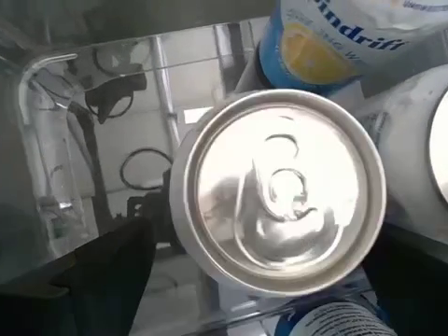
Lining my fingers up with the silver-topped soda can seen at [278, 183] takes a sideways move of 6 mm to the right.
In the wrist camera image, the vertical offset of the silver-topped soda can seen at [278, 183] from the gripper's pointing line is 20 mm up.
